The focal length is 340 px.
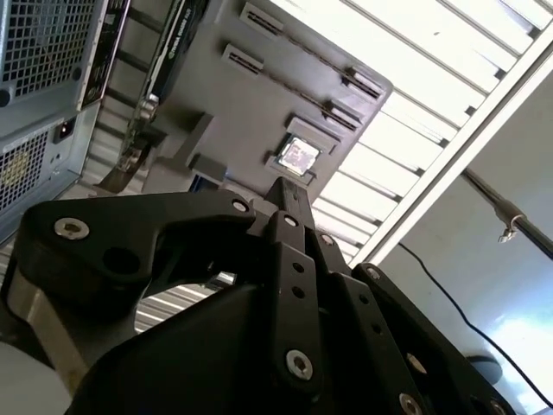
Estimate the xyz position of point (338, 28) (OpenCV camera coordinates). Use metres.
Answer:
(0.057, -0.163, 0.309)

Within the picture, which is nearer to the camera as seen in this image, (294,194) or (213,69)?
(294,194)

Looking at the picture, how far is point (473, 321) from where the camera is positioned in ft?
5.491

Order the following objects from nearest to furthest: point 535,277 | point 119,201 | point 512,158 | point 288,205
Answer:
point 119,201, point 288,205, point 512,158, point 535,277

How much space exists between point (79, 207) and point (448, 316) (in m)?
1.885

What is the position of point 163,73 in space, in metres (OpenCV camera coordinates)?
(-0.085, -0.101, 0.256)

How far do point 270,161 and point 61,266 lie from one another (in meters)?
0.304

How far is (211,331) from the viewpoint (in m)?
0.069

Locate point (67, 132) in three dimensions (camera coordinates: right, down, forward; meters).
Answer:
(-0.200, -0.071, 0.326)

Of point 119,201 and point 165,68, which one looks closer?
point 119,201

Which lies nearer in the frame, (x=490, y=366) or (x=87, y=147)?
(x=87, y=147)

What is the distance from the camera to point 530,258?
57.19 inches

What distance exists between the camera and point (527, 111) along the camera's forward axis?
1094mm

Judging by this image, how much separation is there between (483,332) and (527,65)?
1.784 m

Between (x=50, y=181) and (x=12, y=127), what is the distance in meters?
0.143

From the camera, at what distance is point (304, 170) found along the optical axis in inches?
14.30

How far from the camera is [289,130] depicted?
34.1cm

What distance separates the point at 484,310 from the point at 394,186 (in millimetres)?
1602

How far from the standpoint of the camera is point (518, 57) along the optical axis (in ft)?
1.055

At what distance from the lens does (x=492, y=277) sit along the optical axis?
151.4 cm

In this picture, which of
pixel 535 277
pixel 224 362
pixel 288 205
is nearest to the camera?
pixel 224 362

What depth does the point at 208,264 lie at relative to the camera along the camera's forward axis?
10.8 centimetres

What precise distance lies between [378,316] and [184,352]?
50 millimetres
